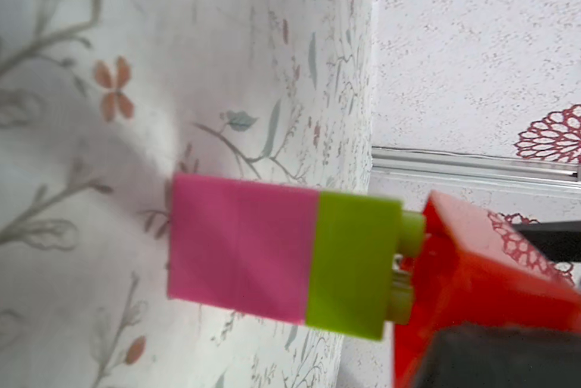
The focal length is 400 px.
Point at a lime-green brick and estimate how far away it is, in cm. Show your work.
Location: (359, 223)
Edge pixels: (344, 333), (362, 195)
Span in the image = √((362 − 344)² + (333 − 195)²) = 139 px
Actual span ≈ 2.9 cm
Depth = focal length × actual span ÷ span in the image = 400 × 2.9 ÷ 139 = 8.3 cm
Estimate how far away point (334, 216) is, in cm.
8.8
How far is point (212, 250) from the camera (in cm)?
9.8
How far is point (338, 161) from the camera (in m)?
0.35
